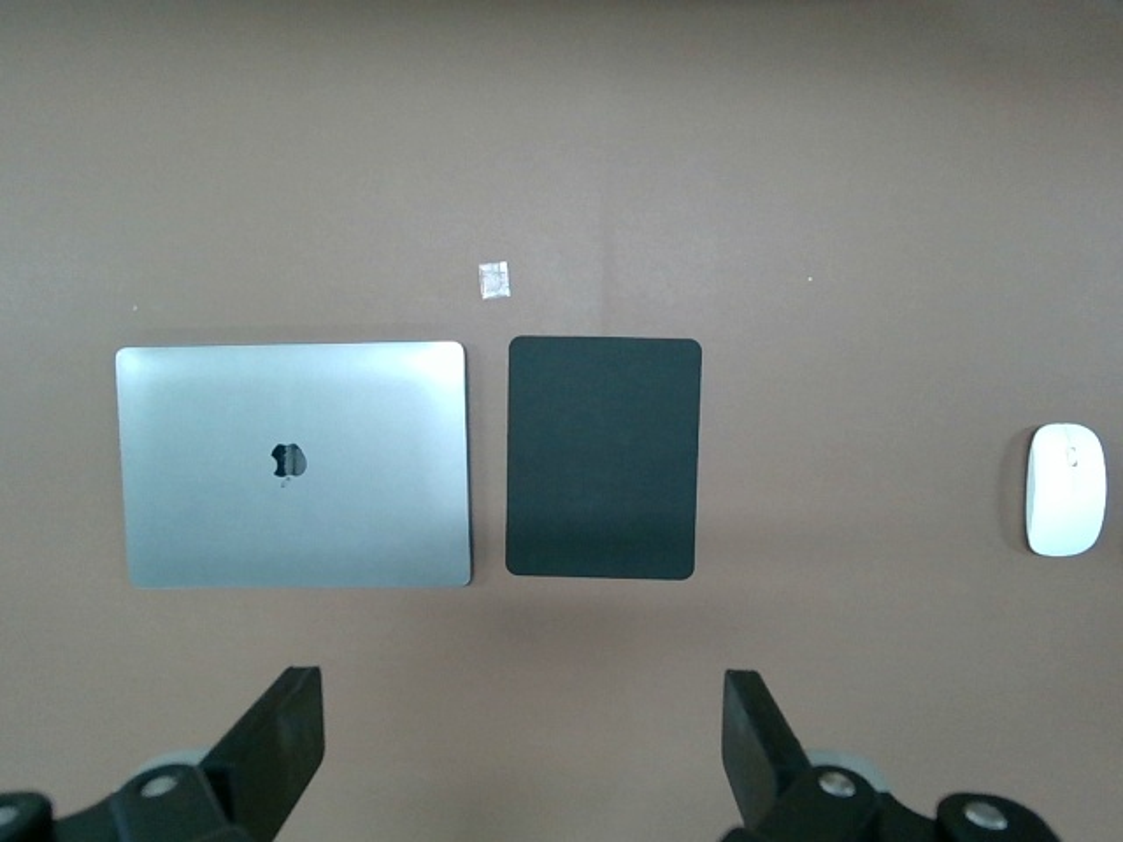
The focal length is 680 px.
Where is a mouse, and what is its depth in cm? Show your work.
Location: (1065, 474)
Edge pixels: (1066, 423), (1066, 555)
Apparent span = 555 - 423 = 132 px
Actual span: about 11.1 cm
Distance from the camera = focal length * actual span / apparent span = 680 * 11.1 / 132 = 57.2 cm
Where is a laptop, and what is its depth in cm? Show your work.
Location: (286, 465)
Edge pixels: (121, 469), (467, 463)
Apparent span = sqrt((467 - 121)^2 + (469 - 463)^2) = 346 px
Actual span: about 30.5 cm
Distance from the camera = focal length * actual span / apparent span = 680 * 30.5 / 346 = 59.9 cm
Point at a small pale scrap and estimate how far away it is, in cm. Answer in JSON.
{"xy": [493, 272], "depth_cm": 57.2}
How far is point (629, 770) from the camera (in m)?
0.604
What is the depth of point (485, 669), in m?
0.600
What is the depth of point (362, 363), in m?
0.572
